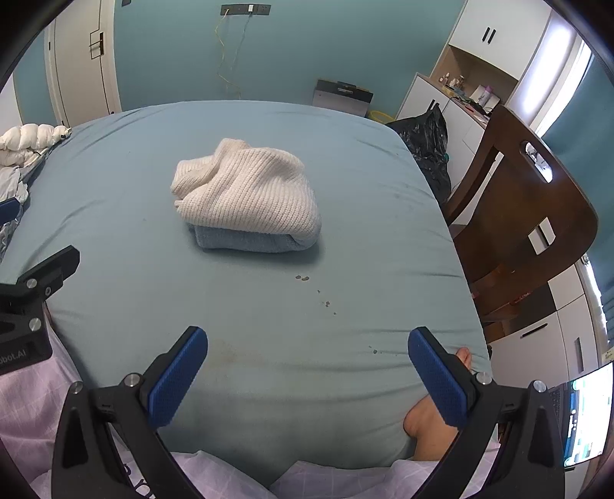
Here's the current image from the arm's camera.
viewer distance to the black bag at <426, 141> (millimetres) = 1355
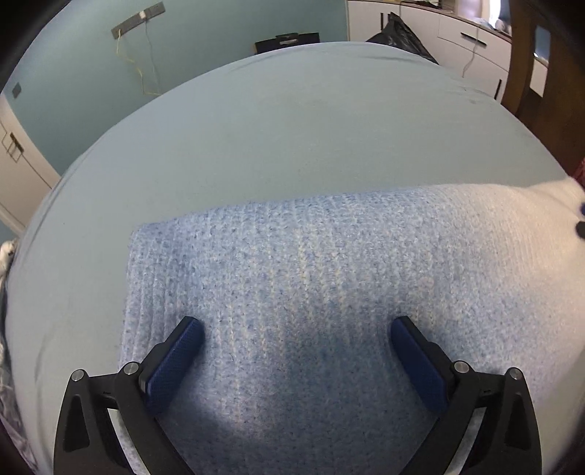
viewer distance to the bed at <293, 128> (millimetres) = 263
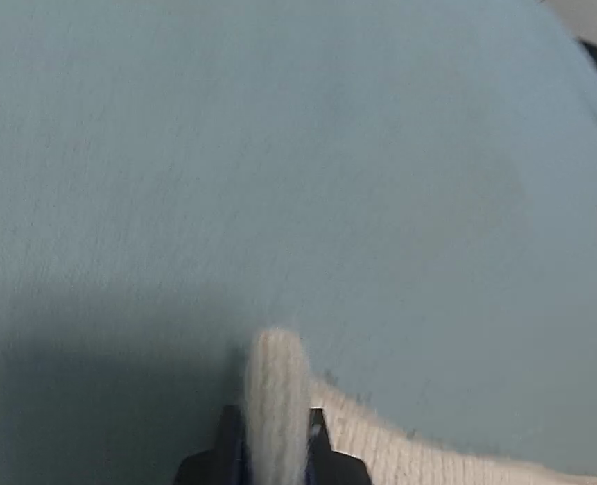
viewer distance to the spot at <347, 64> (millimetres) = 244
